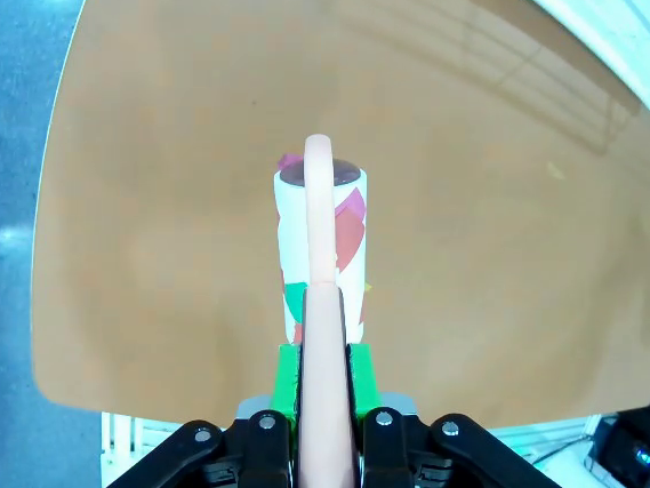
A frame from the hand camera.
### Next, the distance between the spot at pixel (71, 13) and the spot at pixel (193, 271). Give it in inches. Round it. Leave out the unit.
47

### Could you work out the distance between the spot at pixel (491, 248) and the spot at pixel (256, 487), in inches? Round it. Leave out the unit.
18

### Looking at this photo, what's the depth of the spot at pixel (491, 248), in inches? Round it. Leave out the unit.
19

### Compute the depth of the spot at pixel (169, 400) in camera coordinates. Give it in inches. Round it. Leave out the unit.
16

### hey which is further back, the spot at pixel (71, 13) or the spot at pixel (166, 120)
spot at pixel (71, 13)

